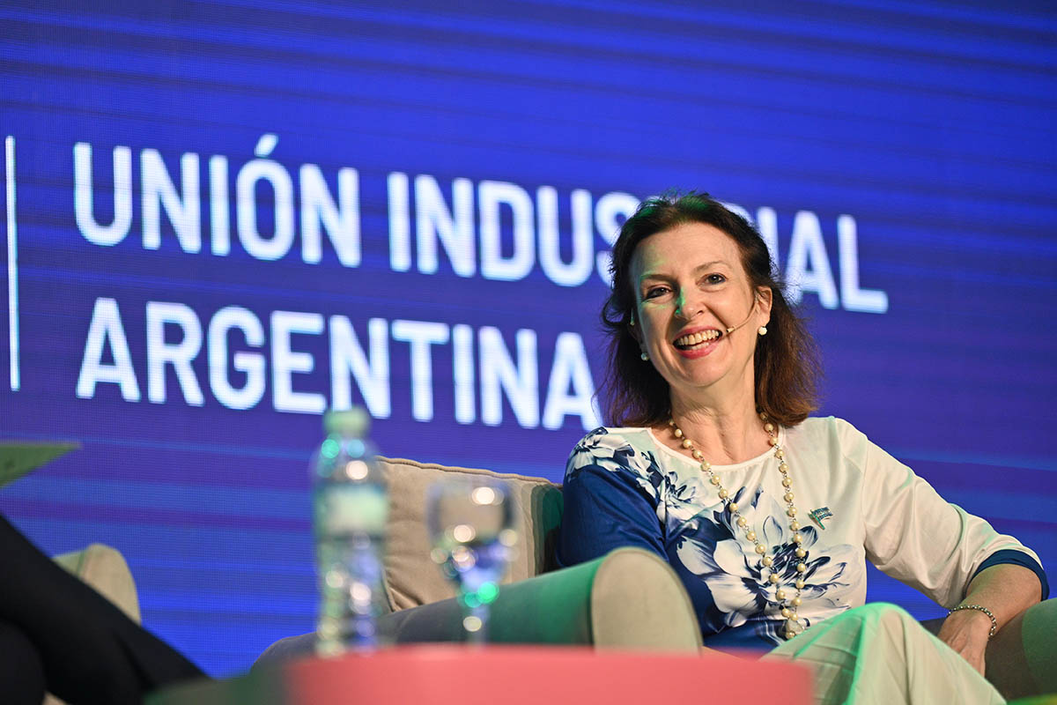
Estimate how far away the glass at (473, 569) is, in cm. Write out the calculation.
Endpoints: (471, 478), (471, 644)
Physical span ≈ 14.3 cm
Span in pixels = 644 − 478 = 166 px
Focal length ≈ 4830 px
Distance = focal length × physical span ÷ span in pixels = 4830 × 14.3 ÷ 166 = 416.1 cm
